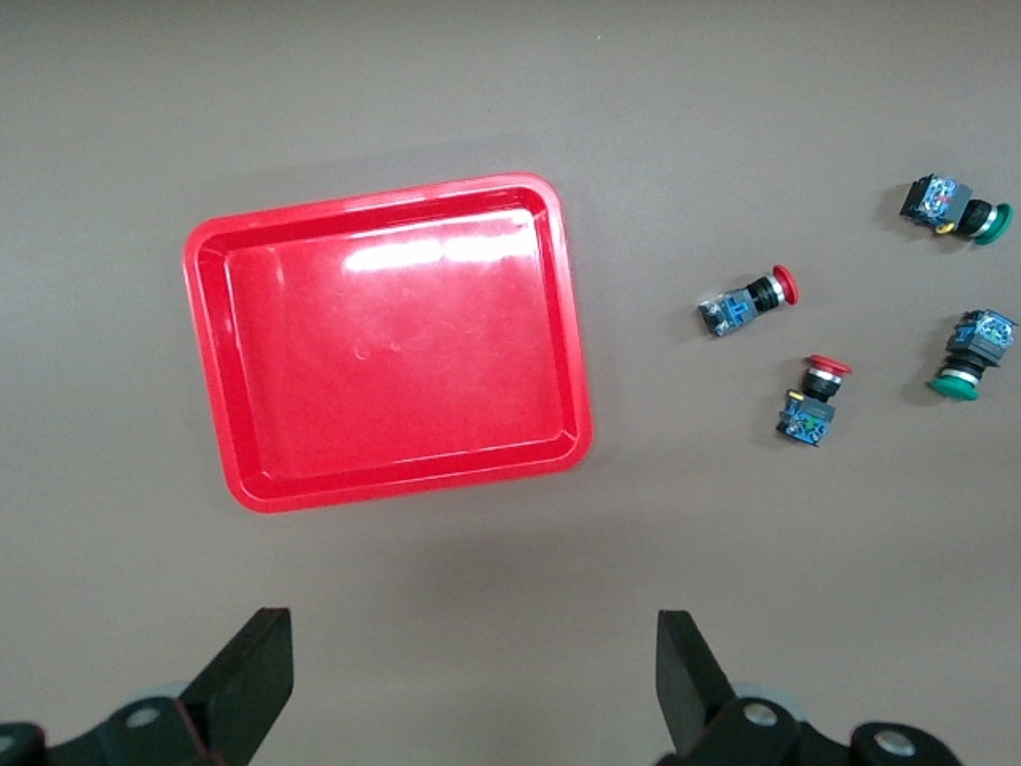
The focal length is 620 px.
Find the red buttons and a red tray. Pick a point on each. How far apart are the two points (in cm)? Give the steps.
Red buttons: pixel (747, 302), depth ≈ 54.1 cm
Red tray: pixel (391, 343), depth ≈ 56.8 cm
Difference across the image ≈ 31.9 cm
Depth difference = 56.8 - 54.1 = 2.7 cm
Straight-line distance = √(difference across the image² + depth difference²) = √(31.9² + 2.7²) = 32.0 cm
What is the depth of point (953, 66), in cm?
54.3
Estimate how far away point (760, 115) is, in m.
0.547
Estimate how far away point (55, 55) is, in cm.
53.8
